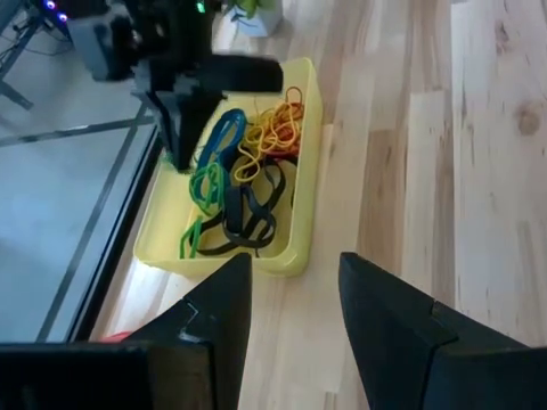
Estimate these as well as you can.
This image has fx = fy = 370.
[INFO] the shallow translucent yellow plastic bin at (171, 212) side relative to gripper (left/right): left
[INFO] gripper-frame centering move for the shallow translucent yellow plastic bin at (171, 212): 5.2 in to the left / 4.2 in down
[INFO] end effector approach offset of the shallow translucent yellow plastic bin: 13.1 in
